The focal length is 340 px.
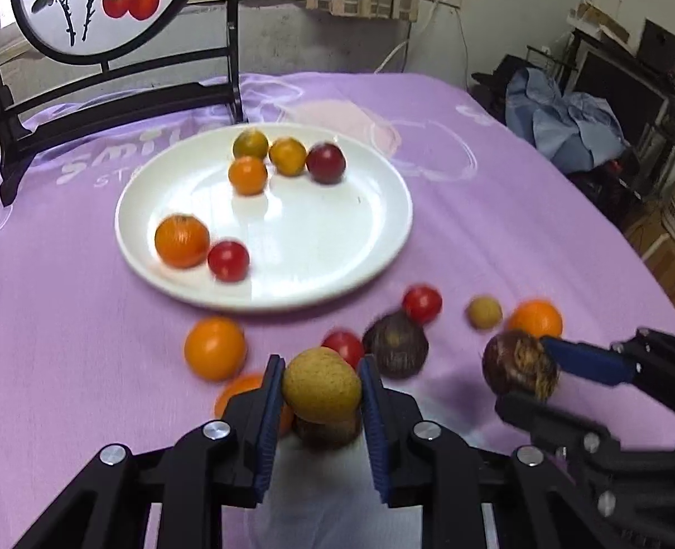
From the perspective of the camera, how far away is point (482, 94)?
116.0cm

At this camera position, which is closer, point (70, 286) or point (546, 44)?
point (70, 286)

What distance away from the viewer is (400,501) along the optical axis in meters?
0.065

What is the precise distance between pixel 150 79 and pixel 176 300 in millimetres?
962

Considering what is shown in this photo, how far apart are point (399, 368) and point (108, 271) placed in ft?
0.788

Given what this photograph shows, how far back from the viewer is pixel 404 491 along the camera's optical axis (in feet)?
0.211

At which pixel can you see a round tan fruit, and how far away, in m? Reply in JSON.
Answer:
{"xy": [322, 385], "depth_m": 0.103}

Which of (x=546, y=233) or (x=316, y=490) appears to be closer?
(x=316, y=490)

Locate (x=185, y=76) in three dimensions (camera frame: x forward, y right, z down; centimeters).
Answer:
(86.0, -46.1, -61.9)

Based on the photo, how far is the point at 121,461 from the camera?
5.8cm

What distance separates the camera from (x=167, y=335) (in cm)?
21.4

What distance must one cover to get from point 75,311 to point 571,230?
52.1 centimetres

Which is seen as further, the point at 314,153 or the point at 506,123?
the point at 506,123

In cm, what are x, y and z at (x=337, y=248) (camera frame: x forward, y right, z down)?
(28.2, 0.0, -2.2)

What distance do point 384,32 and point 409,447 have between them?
124.4 cm

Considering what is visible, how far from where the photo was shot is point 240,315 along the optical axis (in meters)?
0.233

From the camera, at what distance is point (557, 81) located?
3.641ft

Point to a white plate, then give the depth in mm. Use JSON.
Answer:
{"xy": [325, 226], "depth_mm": 298}

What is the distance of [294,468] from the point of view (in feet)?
0.563
